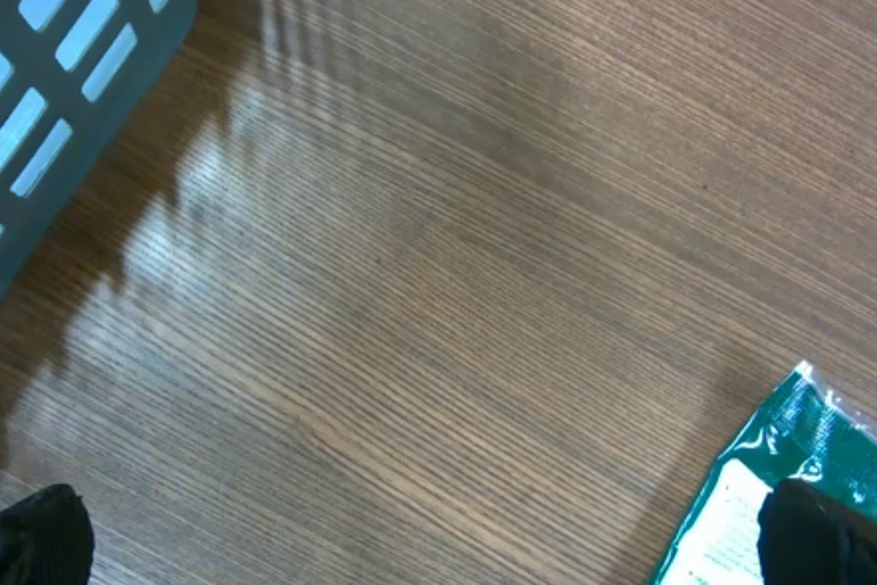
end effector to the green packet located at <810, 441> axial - 12.8 cm
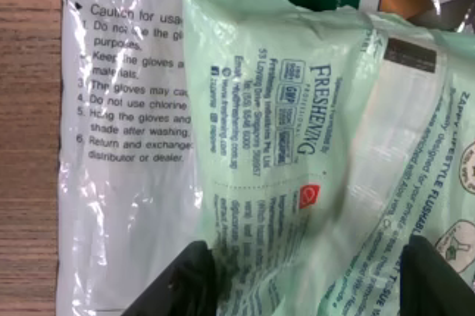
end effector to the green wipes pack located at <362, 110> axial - 1.2 cm
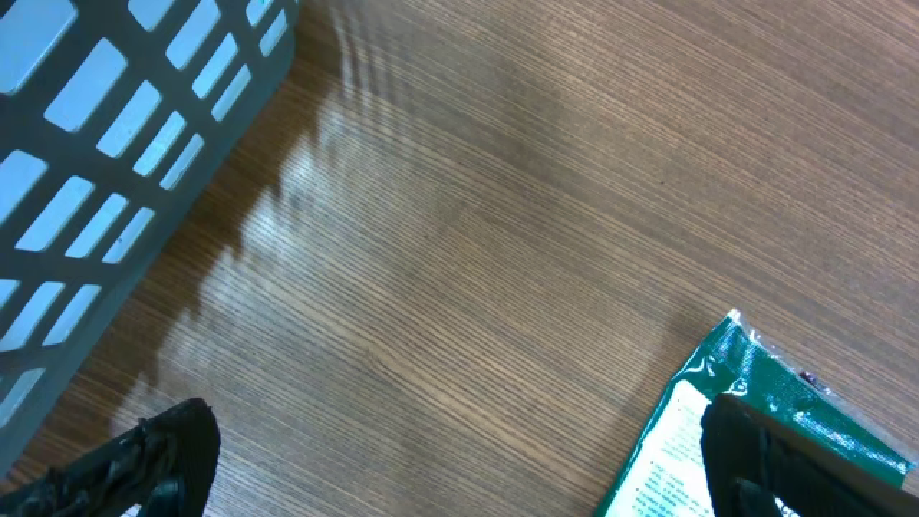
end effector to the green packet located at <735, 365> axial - 12.8 cm
